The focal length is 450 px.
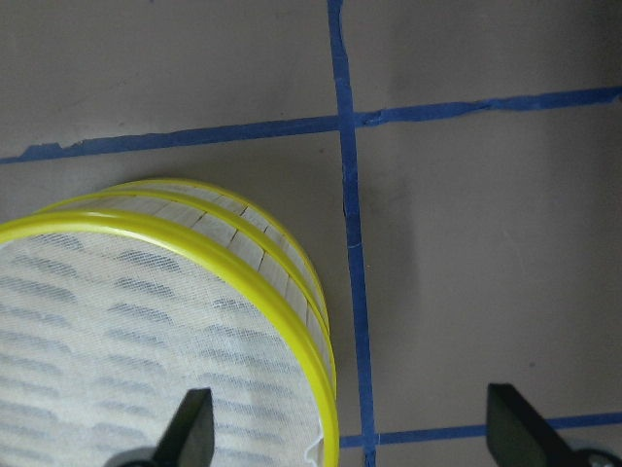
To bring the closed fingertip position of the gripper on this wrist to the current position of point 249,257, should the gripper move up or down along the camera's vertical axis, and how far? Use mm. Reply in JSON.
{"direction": "up", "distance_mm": 47}

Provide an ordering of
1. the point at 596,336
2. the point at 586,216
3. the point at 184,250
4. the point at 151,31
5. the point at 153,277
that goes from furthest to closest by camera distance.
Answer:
the point at 596,336, the point at 586,216, the point at 151,31, the point at 153,277, the point at 184,250

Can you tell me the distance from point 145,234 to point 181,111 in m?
0.132

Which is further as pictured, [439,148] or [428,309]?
[428,309]

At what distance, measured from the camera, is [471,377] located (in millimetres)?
334

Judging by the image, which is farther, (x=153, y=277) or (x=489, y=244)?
(x=489, y=244)

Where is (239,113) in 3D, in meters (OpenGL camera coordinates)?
(-0.047, 0.078, -0.292)

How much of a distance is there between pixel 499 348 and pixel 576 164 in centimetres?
13.8

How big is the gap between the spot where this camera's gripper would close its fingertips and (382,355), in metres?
0.177

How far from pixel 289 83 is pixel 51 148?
16.3cm

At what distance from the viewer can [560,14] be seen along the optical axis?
0.278 meters

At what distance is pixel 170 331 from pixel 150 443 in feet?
0.219

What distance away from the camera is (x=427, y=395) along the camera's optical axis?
0.338m

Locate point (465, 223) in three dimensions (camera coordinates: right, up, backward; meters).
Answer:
(0.103, 0.007, -0.308)

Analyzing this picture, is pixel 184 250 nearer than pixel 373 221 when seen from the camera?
Yes

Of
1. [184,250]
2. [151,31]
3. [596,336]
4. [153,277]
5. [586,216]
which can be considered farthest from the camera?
[596,336]

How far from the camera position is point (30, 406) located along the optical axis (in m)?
0.241

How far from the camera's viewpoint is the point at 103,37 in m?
0.282

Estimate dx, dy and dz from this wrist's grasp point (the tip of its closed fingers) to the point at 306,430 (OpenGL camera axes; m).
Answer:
(-0.015, -0.045, -0.075)

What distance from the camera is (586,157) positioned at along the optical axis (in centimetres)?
29.7

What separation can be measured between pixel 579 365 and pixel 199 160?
0.309 metres

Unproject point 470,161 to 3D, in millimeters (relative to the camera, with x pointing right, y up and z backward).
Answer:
(104, 48, -298)

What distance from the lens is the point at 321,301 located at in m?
0.293

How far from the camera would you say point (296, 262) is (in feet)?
0.888

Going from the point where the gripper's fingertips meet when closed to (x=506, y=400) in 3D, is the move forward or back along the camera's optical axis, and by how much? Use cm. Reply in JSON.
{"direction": "back", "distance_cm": 2.8}

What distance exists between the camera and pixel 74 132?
0.968ft

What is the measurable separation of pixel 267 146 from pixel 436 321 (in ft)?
0.561
